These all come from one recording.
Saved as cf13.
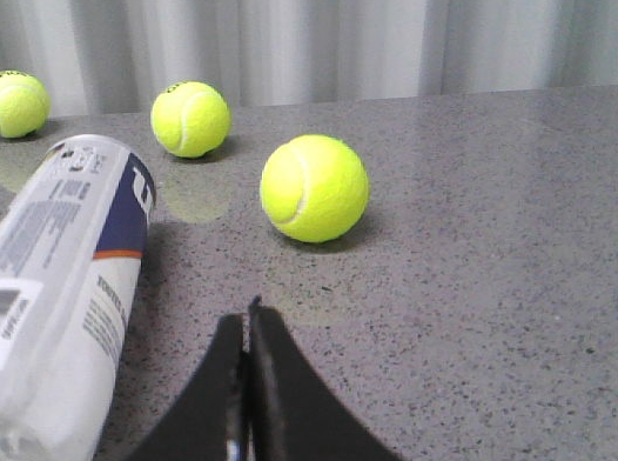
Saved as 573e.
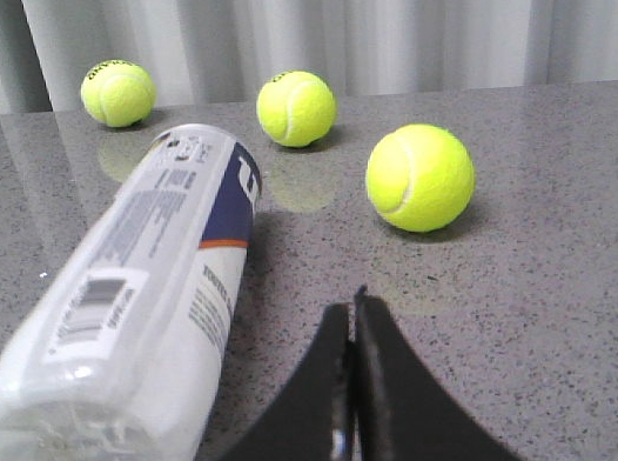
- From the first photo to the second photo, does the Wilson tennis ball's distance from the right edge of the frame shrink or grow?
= shrink
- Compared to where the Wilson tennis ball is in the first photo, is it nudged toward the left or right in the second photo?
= right
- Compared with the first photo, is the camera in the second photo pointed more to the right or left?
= left
